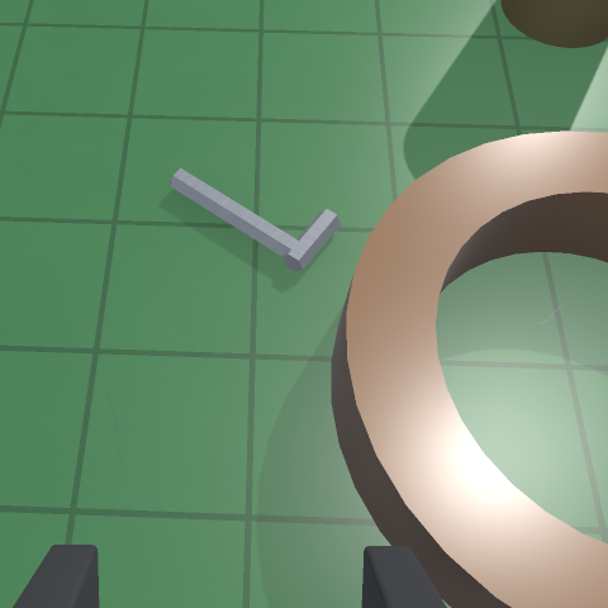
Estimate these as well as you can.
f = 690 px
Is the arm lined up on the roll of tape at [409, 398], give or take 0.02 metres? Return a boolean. false
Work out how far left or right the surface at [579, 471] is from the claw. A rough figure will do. Roughly 7 centimetres right for the surface at [579, 471].
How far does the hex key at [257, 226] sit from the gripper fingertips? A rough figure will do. I'd put it at 9 centimetres.
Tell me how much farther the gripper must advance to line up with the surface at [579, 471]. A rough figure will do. Still 3 centimetres.
